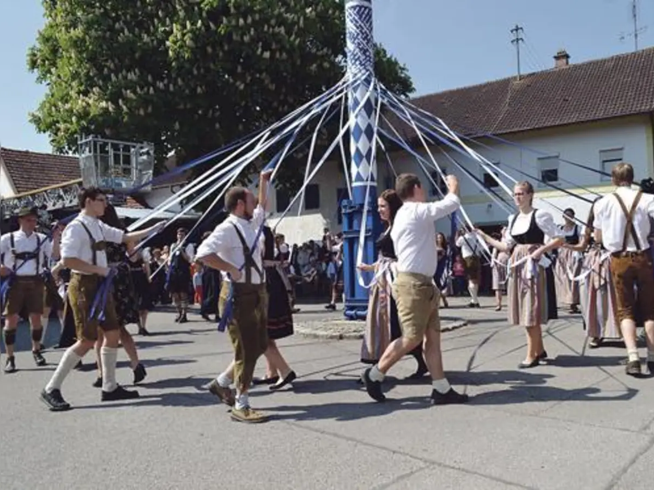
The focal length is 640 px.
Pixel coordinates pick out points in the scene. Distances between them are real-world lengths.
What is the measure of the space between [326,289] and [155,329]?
864cm

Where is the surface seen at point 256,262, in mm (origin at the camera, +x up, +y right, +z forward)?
(-131, -533, 4929)

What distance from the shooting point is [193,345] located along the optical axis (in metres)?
8.93

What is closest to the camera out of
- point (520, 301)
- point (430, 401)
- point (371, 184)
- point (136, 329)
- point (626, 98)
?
point (430, 401)

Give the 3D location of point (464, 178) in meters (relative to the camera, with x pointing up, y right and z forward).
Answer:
(2.36, 4.91, 22.49)

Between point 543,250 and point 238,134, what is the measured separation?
1319 cm

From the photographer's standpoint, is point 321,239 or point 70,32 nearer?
point 70,32

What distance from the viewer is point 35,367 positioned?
7.54 meters

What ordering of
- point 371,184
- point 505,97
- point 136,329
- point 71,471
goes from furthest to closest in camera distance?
point 505,97 > point 136,329 > point 371,184 > point 71,471

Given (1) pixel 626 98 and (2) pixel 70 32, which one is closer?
(2) pixel 70 32

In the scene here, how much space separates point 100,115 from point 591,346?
1383 cm

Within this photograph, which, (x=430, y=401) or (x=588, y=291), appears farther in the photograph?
(x=588, y=291)

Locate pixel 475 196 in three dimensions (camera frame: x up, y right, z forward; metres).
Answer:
(1.77, 5.46, 23.16)

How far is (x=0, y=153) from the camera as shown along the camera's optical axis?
85cm

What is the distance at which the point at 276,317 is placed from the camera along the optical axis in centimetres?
601

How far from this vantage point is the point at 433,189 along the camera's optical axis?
23.2 metres

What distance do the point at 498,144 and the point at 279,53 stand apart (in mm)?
8921

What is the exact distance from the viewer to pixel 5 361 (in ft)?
24.3

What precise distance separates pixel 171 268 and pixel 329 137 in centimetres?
882

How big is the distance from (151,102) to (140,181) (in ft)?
6.66

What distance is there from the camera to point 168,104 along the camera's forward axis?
669 inches

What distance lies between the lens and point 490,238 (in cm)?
613

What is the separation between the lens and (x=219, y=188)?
677 inches
